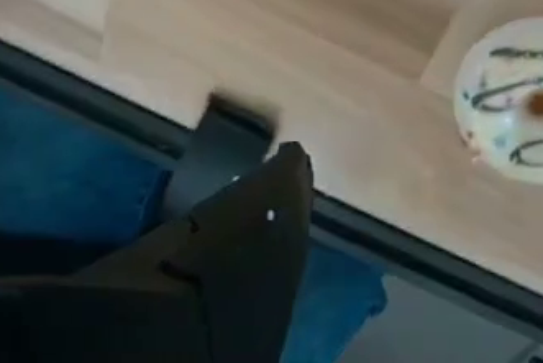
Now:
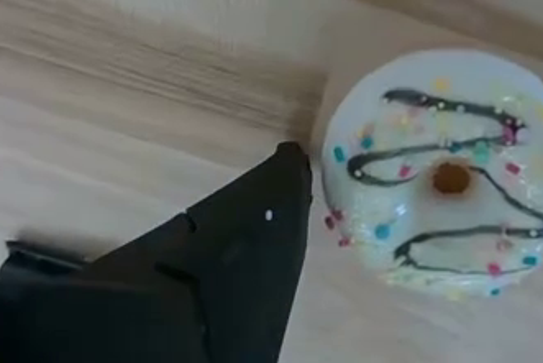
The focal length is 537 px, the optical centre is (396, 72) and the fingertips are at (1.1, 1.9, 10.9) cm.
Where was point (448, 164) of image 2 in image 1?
[538, 95]
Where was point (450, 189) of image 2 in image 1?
[542, 111]
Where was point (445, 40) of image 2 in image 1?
out of view
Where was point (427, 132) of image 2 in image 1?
[520, 73]
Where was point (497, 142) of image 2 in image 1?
out of view
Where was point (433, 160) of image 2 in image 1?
[527, 92]
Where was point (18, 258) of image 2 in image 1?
[213, 107]
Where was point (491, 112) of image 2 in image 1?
out of view
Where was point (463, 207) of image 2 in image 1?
out of view
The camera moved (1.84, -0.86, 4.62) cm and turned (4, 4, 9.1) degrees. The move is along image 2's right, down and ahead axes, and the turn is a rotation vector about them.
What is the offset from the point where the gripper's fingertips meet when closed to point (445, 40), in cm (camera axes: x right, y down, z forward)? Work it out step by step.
Same point in image 1: out of view, so can't triangulate
Depth by eye ≈ 10.0 cm
Right of the camera = (x - centre x) * depth / focal length = (445 - 396) * 10.0 / 537 = 0.9 cm
Down from the camera = (y - centre y) * depth / focal length = (40 - 72) * 10.0 / 537 = -0.6 cm
From the fingertips = (right, down, depth) - fingertips = (0.9, -0.6, 10.0) - (1.1, 1.9, 10.9) = (-0.2, -2.5, -0.9) cm
Is that point where the fingertips would close? no
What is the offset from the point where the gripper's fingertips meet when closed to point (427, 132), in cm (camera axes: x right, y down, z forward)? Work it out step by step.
Same point in image 1: (520, 73)
Lens distortion: small
Without the rotation = (520, 73) rotated by (-4, -4, -9.1) degrees = (483, 94)
Disparity in x = 483 - 427 = 56 px
Pixels from centre = 483 - 396 = 87 px
Depth = (focal length * move right - pixels from centre * move ahead) / disparity = (537 * 1.84 - 87 * 4.62) / 56 = (988.08 - 401.94) / 56 = 586.14 / 56 = 10.5 cm
Right of the camera = (x - centre x) * depth / focal length = (427 - 396) * 10.5 / 537 = 0.6 cm
Down from the camera = (y - centre y) * depth / focal length = (132 - 72) * 10.5 / 537 = 1.2 cm
From the fingertips = (right, down, depth) - fingertips = (0.6, 1.2, 10.5) - (1.1, 1.9, 10.9) = (-0.5, -0.7, -0.4) cm
Is that point where the fingertips would close? yes
